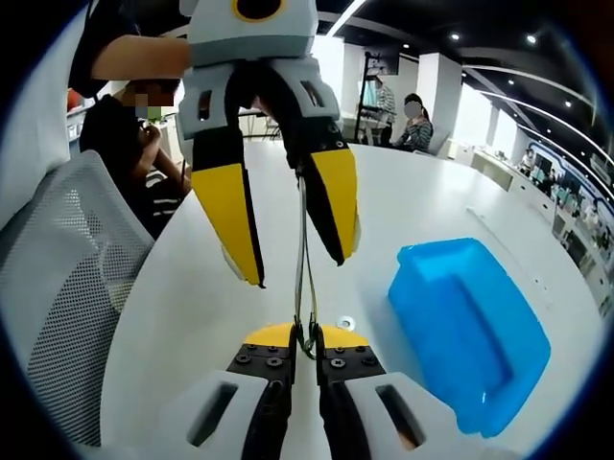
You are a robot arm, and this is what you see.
Of the spot at x=292, y=155 and the spot at x=160, y=344, the more remote from the camera is the spot at x=160, y=344.
Seen from the camera, the spot at x=158, y=342 lies at a depth of 11 cm.
The estimated distance from the spot at x=170, y=164 to the spot at x=160, y=344 is 75 cm.
The spot at x=393, y=218 lies at roughly 28 cm from the camera.
The estimated distance from the spot at x=236, y=210 to the spot at x=292, y=155 is 4 cm.
The distance between the lens and the spot at x=478, y=283 is 16 cm.
